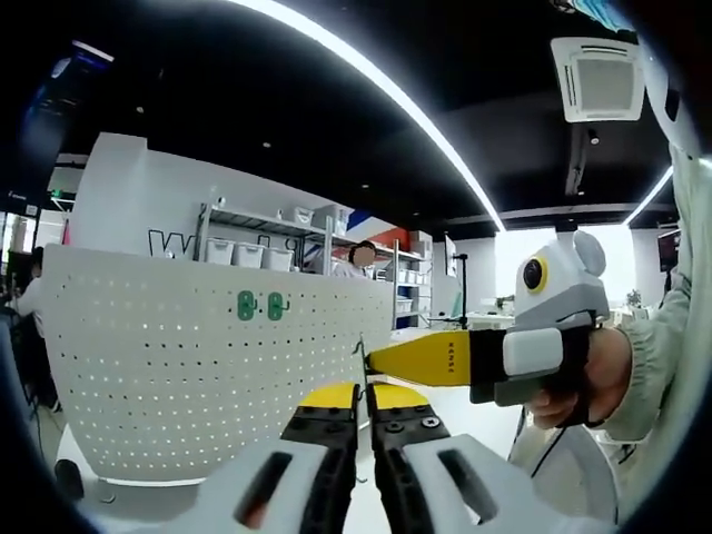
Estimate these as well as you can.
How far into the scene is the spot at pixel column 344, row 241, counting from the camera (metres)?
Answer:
Maybe 3.207 metres.
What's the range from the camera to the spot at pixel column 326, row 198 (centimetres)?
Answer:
Close to 370.5 centimetres.
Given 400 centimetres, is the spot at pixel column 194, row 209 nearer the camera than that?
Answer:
Yes.
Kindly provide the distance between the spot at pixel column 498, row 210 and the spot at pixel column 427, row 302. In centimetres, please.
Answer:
They're about 255.0 centimetres apart.
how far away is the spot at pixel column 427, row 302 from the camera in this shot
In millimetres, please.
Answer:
It's 4720 millimetres away.
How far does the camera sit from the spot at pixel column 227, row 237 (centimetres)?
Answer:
Estimated at 247.2 centimetres.
